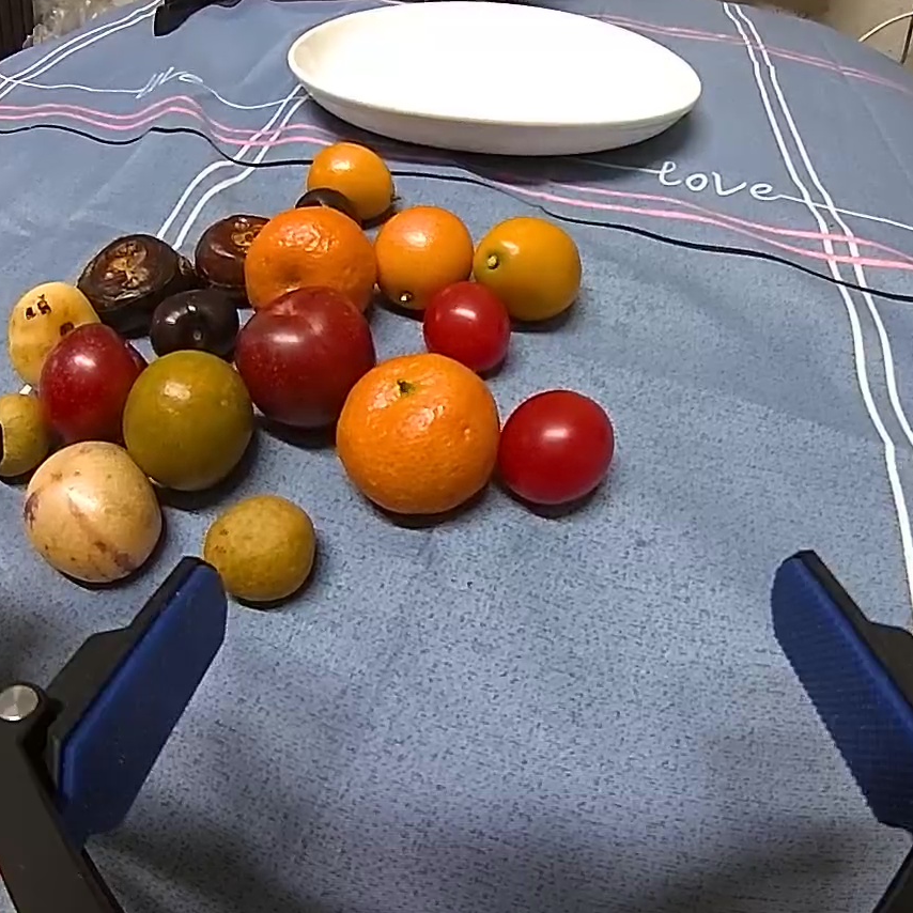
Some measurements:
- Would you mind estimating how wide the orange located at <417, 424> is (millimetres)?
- 43 mm.
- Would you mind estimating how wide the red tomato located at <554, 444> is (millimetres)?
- 30 mm.
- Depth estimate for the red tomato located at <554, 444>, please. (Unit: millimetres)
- 171 mm.
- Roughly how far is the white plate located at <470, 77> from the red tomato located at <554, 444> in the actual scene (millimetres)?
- 319 mm.
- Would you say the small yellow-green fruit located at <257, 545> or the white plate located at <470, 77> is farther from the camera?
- The white plate.
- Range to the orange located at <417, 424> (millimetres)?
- 162 mm.
